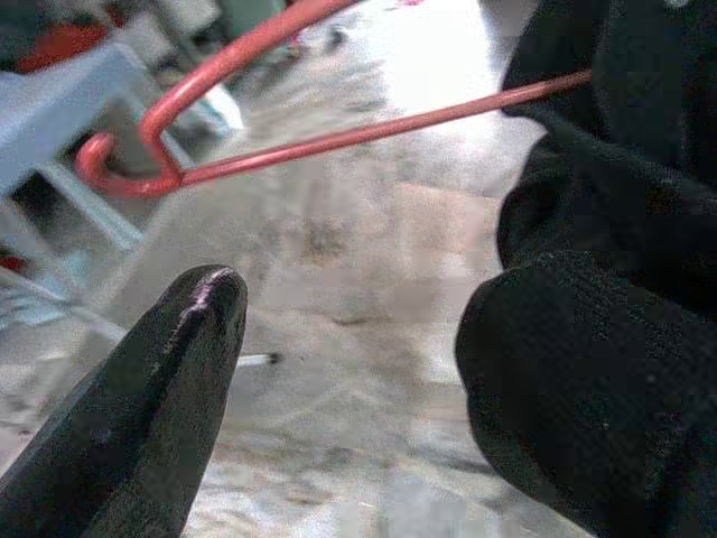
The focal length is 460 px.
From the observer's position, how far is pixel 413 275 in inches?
43.37

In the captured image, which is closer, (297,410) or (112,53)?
(112,53)

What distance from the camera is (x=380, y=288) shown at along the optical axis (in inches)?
43.76

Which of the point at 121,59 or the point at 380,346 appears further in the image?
the point at 380,346

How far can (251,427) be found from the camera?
1.003m

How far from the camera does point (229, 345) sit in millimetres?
90

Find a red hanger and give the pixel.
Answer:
(289, 152)

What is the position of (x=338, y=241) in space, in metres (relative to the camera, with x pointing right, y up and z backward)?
(-0.065, 0.069, -1.280)

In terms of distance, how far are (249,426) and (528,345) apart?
102.7 cm

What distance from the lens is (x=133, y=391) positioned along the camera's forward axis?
61 mm

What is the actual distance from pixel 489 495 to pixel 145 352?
0.835 meters

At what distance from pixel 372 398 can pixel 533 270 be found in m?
0.901

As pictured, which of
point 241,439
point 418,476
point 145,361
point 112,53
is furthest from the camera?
point 241,439

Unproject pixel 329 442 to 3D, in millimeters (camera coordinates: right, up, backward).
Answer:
(-65, -352, -915)

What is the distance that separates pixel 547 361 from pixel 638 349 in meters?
0.013

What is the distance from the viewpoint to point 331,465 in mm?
886

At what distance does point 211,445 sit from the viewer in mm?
85

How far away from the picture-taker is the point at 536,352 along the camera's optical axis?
0.072 m
